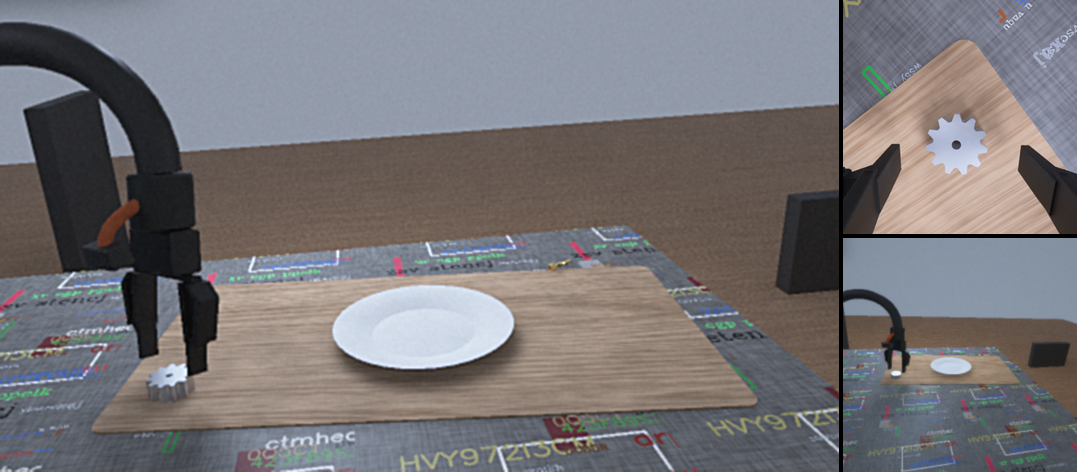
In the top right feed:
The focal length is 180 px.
- How far from the camera would you say the spot at (x=1018, y=109) is?
- About 16.3 centimetres.
- depth from camera for the gear @ (x=954, y=150)
- About 14.5 centimetres.
- What is the distance between the camera and the spot at (x=1073, y=28)?
- About 16.0 centimetres.
- depth from camera for the spot at (x=969, y=22)
- About 16.0 centimetres.
- How far are the gear @ (x=954, y=150) and the spot at (x=1018, y=109) from each other?
- About 6.8 centimetres.
- Camera distance of the spot at (x=979, y=145)?
- About 14.4 centimetres.
- From the camera, how far is the spot at (x=858, y=101)?
- About 16.7 centimetres.
